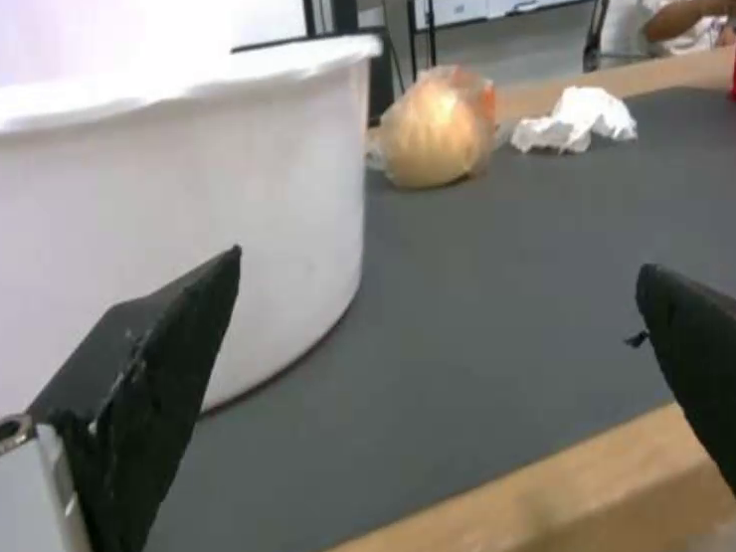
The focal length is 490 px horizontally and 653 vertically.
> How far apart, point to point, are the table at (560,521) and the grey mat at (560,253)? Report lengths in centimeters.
Best guess: 14.9 cm.
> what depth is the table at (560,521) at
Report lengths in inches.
I'd say 5.2 in.
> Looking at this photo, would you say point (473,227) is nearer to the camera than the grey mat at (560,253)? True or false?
false
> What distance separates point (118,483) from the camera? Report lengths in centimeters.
Its depth is about 7.9 cm.
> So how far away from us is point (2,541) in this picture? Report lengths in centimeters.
Close to 6.4 cm.
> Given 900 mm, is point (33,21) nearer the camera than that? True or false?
true
